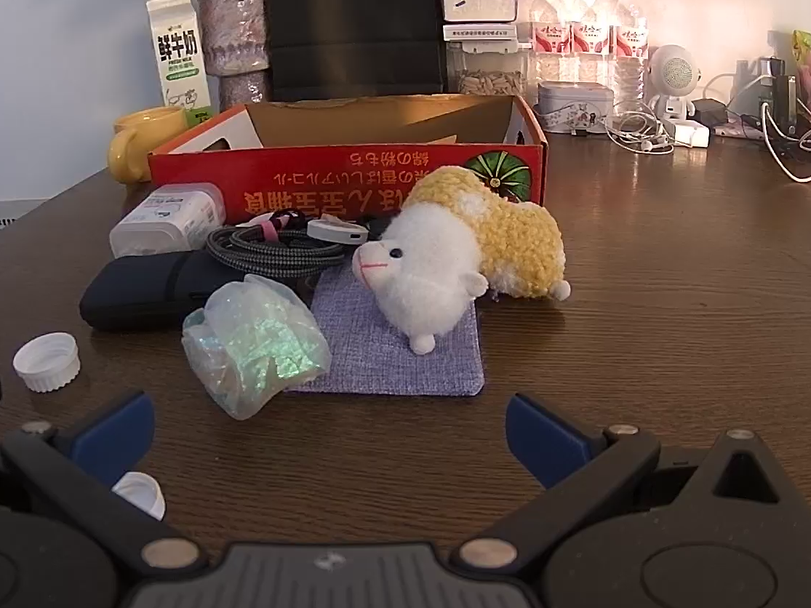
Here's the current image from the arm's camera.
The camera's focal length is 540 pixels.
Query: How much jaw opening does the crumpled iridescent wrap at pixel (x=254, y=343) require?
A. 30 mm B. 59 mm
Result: B. 59 mm
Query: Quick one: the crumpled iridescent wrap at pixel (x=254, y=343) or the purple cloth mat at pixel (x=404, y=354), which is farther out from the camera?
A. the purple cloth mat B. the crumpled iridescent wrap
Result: A. the purple cloth mat
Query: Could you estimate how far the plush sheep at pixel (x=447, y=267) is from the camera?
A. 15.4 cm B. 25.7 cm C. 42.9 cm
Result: B. 25.7 cm
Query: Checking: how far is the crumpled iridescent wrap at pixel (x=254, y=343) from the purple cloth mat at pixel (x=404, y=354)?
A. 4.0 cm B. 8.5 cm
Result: B. 8.5 cm
